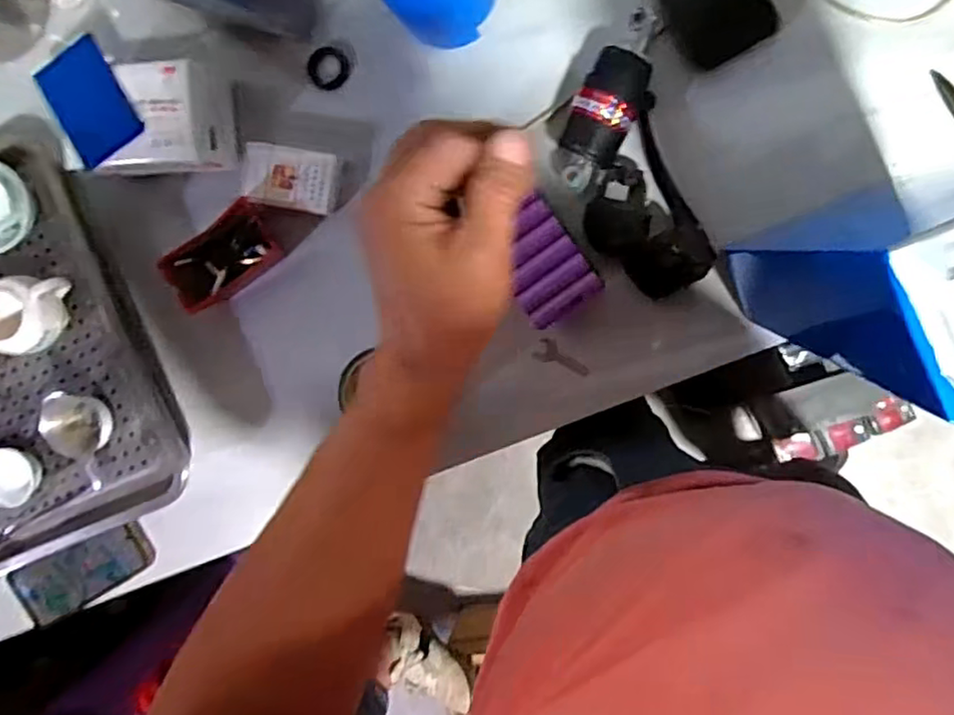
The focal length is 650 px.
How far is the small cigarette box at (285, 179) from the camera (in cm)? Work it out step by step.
Endpoints: (242, 171), (338, 187)
Real size ~ 9.2 cm
Size in the image = sqrt((338 - 242)**2 + (187 - 171)**2) = 97 px
Depth = focal length * real size / size in the image = 650 * 9.2 / 97 = 61.6 cm
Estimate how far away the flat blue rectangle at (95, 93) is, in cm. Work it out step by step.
Endpoints: (59, 52), (117, 152)
Real size ~ 10.2 cm
Size in the image = sqrt((117 - 59)**2 + (152 - 52)**2) = 116 px
Depth = focal length * real size / size in the image = 650 * 10.2 / 116 = 57.2 cm
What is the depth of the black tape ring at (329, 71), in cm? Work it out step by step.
Endpoints: (305, 68), (353, 68)
Real size ~ 4.5 cm
Size in the image = 353 - 305 = 48 px
Depth = focal length * real size / size in the image = 650 * 4.5 / 48 = 60.9 cm
